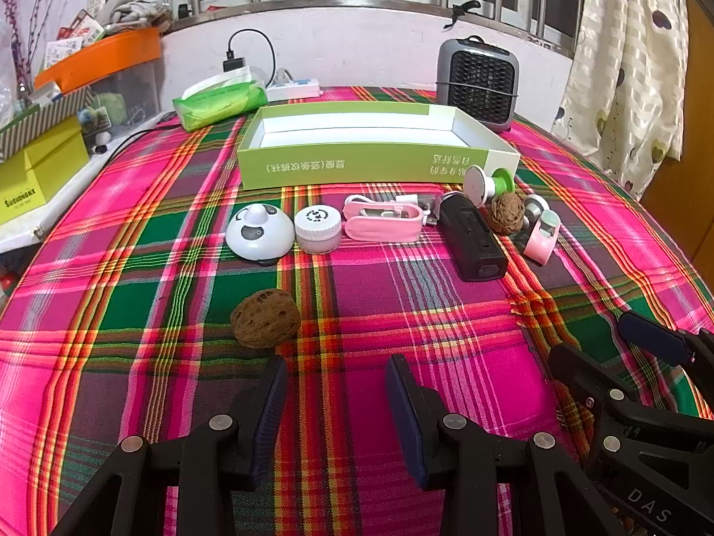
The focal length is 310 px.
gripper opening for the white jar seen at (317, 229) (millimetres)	26
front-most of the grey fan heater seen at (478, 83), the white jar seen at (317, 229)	white jar
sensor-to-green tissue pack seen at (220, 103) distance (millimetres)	376
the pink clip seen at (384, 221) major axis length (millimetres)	46
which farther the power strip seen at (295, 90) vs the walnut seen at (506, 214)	power strip
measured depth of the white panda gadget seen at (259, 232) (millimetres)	167
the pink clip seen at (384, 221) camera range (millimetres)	175
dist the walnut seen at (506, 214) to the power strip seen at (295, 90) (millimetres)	454
